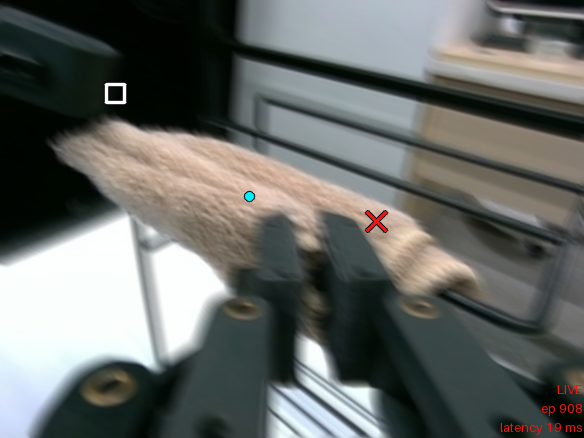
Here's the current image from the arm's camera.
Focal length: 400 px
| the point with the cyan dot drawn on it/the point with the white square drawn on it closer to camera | The point with the cyan dot drawn on it. |
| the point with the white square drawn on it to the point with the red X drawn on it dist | 1.478 metres. |
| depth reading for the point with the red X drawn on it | 0.116 metres. |
